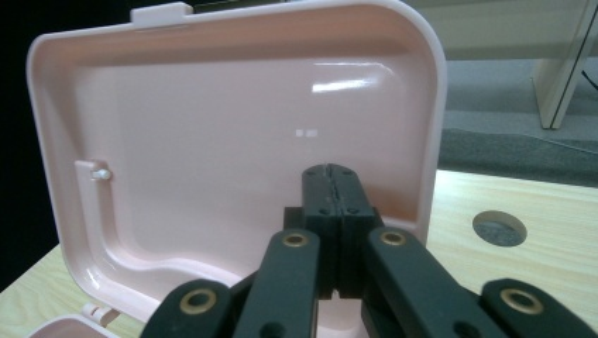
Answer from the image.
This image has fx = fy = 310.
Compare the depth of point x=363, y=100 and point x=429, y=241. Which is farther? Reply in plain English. Point x=429, y=241, by depth.
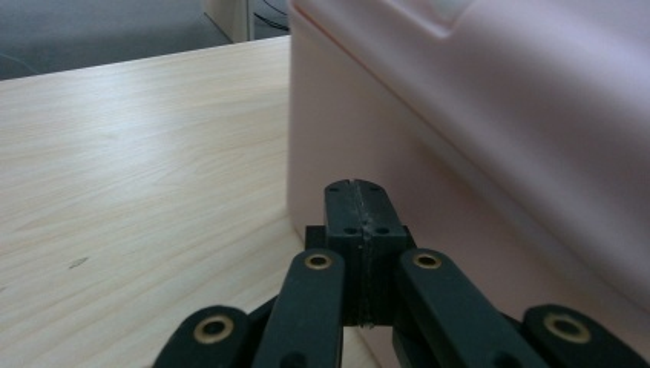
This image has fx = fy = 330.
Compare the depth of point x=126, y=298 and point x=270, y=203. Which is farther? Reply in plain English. Point x=270, y=203, by depth.
